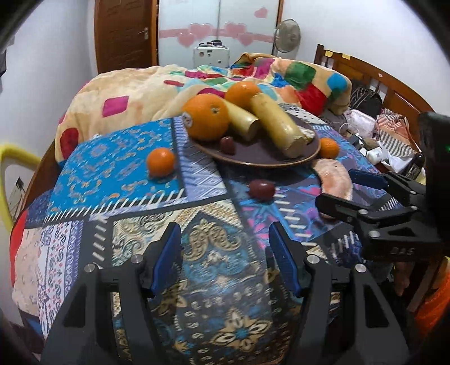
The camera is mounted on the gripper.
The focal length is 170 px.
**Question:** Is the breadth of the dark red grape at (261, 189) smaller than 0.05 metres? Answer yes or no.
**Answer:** Yes.

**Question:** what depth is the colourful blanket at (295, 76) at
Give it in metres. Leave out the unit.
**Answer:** 0.633

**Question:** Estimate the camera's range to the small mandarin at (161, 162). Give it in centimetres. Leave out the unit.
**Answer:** 17.3

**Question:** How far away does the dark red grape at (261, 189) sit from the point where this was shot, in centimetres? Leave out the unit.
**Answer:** 16.0

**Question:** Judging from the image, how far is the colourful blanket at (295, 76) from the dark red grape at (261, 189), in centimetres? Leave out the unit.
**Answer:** 73.4

